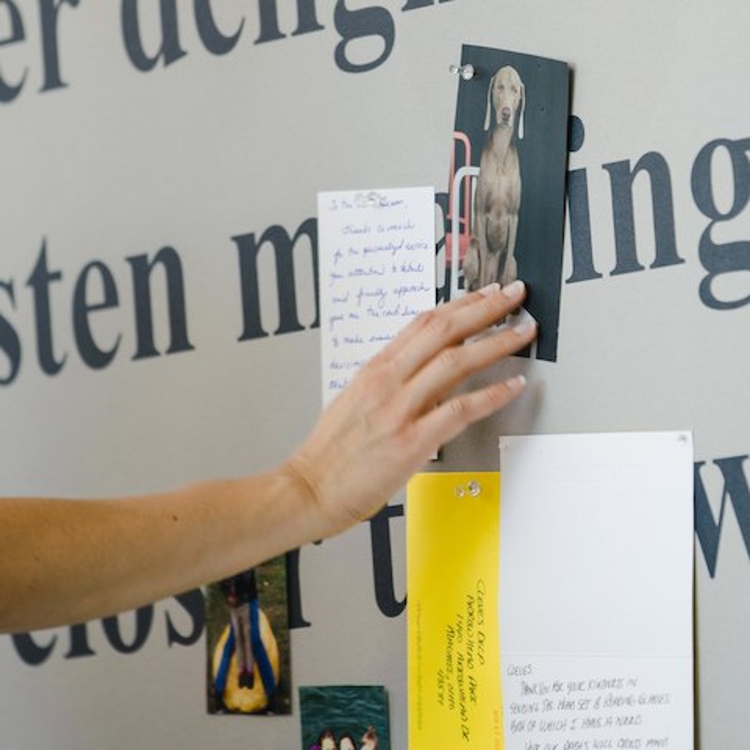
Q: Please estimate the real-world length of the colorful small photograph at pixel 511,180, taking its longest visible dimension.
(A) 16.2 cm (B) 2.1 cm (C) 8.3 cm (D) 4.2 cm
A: A
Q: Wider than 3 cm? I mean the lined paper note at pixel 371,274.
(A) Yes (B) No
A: A
